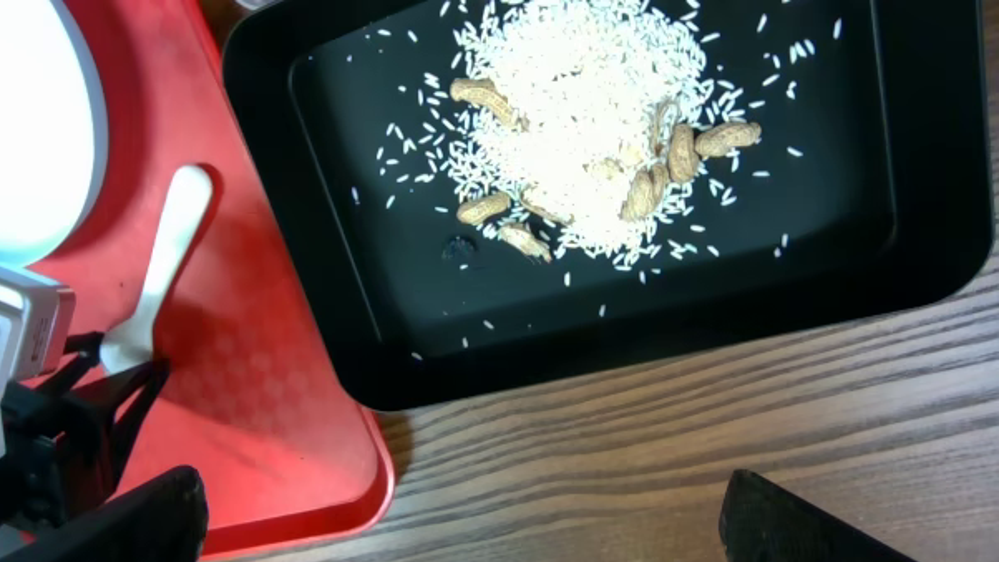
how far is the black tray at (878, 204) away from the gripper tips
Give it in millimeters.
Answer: roughly 236 mm
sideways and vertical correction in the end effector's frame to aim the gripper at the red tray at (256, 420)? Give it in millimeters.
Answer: left: 126 mm and down: 132 mm
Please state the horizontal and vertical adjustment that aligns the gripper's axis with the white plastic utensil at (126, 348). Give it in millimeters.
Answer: left: 202 mm and down: 90 mm
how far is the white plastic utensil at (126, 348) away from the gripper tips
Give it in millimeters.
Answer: roughly 301 mm
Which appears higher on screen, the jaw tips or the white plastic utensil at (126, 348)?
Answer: the white plastic utensil at (126, 348)
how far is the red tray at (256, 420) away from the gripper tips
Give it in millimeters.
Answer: roughly 265 mm
